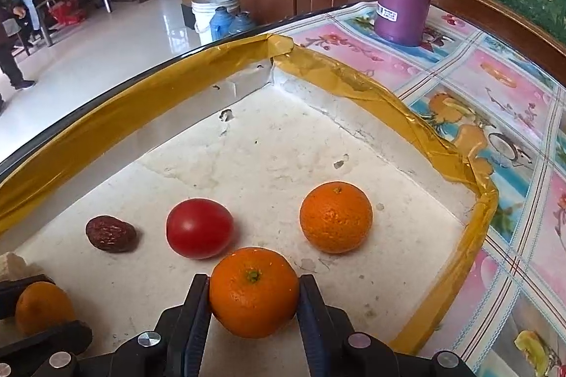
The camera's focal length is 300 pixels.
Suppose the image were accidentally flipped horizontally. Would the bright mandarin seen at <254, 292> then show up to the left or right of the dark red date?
left
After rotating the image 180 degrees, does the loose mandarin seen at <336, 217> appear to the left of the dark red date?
yes
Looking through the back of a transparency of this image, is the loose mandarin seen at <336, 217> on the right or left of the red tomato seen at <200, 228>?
left
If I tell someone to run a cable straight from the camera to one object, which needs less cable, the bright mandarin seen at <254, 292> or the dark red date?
the bright mandarin
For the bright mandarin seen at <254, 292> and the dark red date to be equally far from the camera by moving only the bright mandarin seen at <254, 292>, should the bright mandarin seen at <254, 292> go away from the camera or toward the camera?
away from the camera
